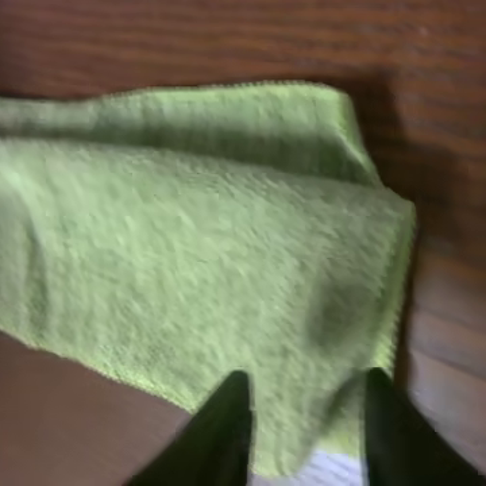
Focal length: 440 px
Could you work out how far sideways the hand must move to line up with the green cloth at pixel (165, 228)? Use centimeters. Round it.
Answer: Left: 5 cm.
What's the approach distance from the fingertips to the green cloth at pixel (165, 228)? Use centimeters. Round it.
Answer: 7 cm.
